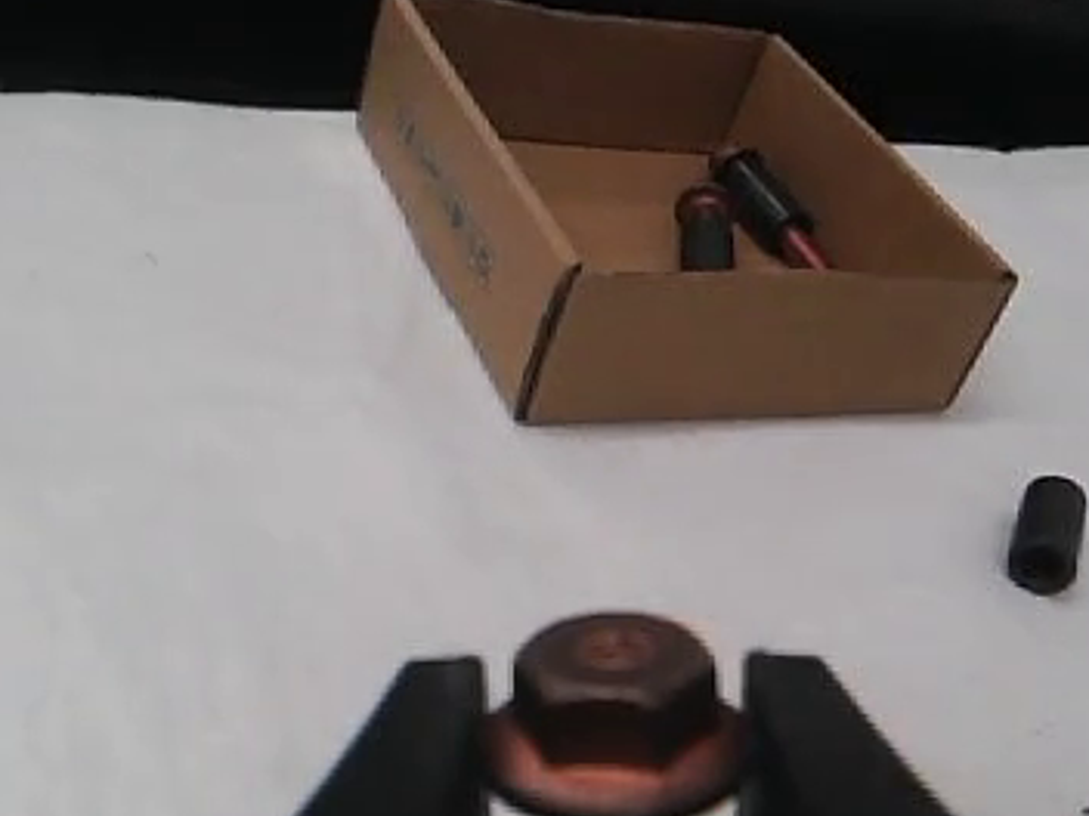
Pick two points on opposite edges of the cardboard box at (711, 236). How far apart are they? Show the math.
Real span: about 18.3 cm
Opposite edges: (395, 193), (1011, 277)
Span in pixels = sqrt((1011 - 395)^2 + (277 - 193)^2) = 622 px
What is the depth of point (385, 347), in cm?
40.9
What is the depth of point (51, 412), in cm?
35.0
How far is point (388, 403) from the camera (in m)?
0.390
